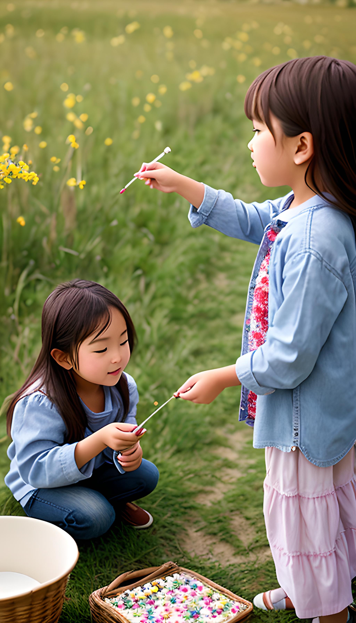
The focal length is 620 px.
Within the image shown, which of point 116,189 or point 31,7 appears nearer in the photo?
point 116,189

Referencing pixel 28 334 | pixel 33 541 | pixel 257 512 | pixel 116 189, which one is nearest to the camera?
pixel 33 541

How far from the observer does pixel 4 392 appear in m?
2.86

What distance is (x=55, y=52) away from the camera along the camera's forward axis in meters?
4.55

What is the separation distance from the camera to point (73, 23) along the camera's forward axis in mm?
4867

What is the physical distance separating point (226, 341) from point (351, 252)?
207 centimetres

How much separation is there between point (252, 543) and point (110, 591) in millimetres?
592

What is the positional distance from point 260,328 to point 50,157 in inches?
109

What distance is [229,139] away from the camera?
4.64 m

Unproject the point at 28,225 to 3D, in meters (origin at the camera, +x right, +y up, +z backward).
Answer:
(-0.81, 0.46, -3.38)

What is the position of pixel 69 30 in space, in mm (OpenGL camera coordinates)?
(-835, 2157, -4781)

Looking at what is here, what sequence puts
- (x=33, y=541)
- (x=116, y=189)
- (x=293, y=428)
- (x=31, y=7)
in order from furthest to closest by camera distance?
(x=31, y=7)
(x=116, y=189)
(x=33, y=541)
(x=293, y=428)

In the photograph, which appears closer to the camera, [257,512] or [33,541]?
[33,541]

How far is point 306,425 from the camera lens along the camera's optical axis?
55.6 inches

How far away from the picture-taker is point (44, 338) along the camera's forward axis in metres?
1.84

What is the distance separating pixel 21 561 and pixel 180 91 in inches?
149

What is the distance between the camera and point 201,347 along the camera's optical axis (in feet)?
11.1

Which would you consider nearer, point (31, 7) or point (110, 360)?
point (110, 360)

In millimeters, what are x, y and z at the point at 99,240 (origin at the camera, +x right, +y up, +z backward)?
(-445, 403, -3551)

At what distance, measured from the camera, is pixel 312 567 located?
1482 millimetres

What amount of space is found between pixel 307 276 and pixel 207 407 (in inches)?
67.8

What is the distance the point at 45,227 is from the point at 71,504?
6.20ft

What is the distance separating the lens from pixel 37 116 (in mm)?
4090
